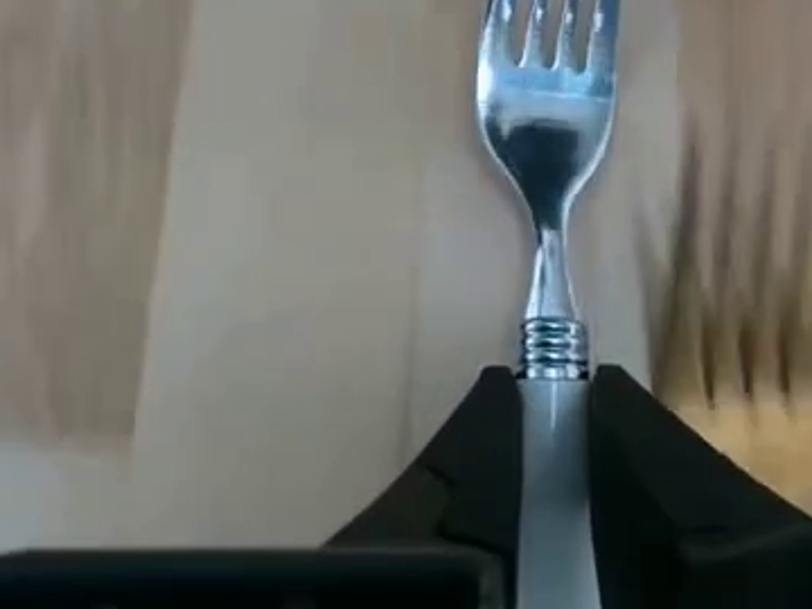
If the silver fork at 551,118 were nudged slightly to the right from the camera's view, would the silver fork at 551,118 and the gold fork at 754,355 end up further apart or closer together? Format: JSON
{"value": "closer together"}
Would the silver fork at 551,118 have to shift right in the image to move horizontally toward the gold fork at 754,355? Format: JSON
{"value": "yes"}
